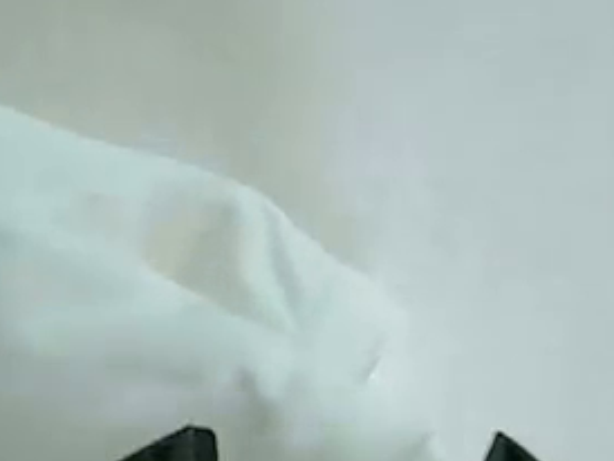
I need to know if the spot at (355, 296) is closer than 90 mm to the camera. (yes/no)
no
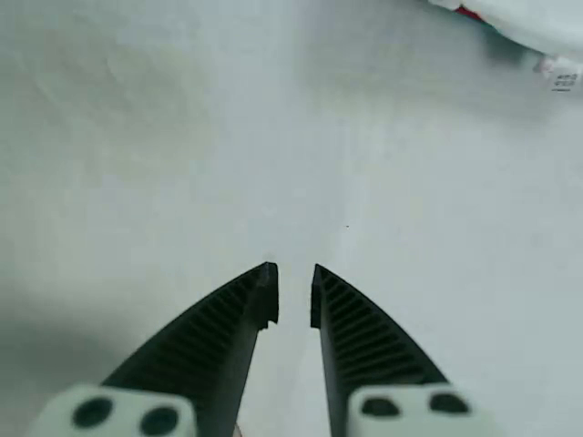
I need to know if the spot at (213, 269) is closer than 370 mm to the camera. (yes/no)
yes
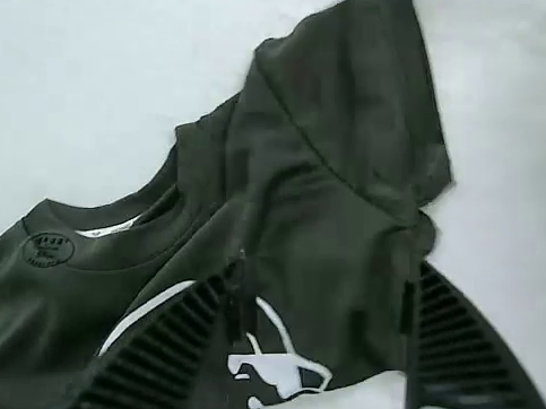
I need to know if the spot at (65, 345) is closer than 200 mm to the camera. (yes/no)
no
